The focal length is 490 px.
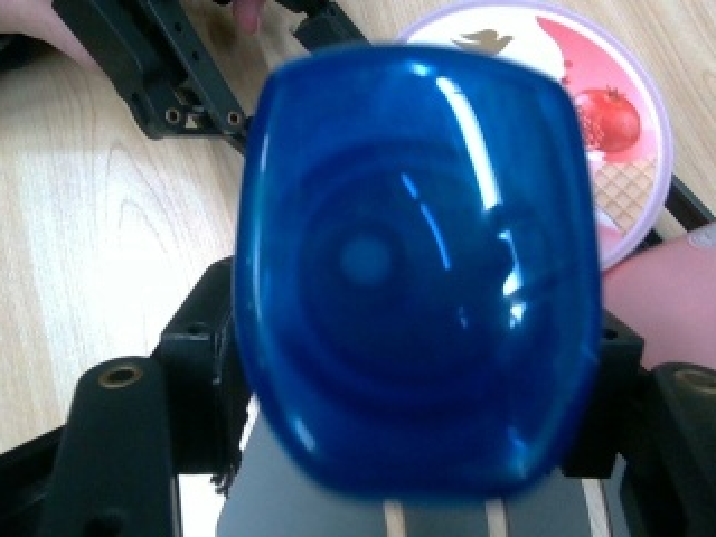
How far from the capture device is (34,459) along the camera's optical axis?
64 mm

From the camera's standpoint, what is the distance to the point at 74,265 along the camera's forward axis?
206 mm

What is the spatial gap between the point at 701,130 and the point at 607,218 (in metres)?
0.134

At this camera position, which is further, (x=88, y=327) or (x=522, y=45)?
(x=88, y=327)

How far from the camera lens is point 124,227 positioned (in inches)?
8.29

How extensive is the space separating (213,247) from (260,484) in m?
0.101

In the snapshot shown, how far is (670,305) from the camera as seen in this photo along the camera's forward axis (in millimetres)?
131

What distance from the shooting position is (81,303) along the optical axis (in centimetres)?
20.3

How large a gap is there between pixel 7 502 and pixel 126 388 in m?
0.021

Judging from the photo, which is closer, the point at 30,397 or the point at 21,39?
the point at 30,397

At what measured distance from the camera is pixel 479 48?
15.6cm

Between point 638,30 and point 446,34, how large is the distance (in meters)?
0.147

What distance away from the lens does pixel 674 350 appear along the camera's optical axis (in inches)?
5.12

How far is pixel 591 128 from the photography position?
0.151 m

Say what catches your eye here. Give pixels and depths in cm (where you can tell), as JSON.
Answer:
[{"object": "pink-lidded tub", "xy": [603, 124], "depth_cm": 15.2}, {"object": "glossy blue cap", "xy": [415, 291]}]

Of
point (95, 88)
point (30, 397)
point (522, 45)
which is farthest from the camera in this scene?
point (95, 88)

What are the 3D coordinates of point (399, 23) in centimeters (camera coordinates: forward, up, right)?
(23.9, 12.0, 2.0)

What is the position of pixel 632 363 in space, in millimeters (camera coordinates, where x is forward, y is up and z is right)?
(80, -15, 43)
